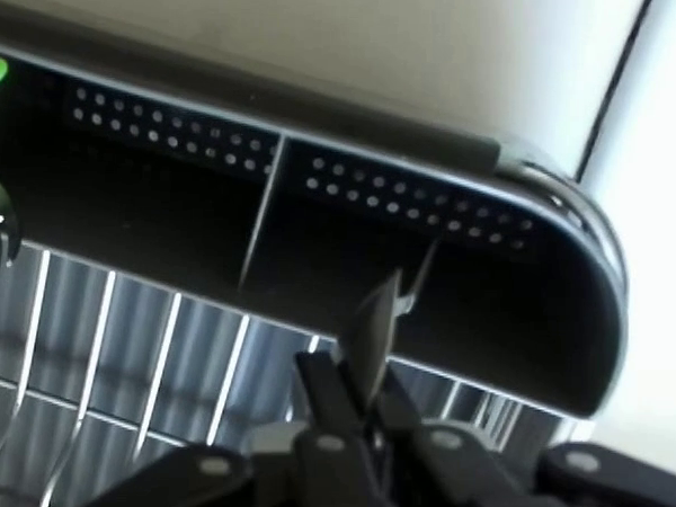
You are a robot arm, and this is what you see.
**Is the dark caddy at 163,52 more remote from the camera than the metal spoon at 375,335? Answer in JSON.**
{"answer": true}

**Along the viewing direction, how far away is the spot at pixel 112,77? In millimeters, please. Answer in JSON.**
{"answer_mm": 215}

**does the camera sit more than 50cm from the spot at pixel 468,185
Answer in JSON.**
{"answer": false}

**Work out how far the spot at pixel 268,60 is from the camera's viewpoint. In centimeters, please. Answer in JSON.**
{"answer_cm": 36.6}

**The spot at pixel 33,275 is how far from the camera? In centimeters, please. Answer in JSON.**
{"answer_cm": 35.9}

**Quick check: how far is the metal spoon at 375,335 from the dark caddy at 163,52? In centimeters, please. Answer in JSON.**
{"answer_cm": 12.1}

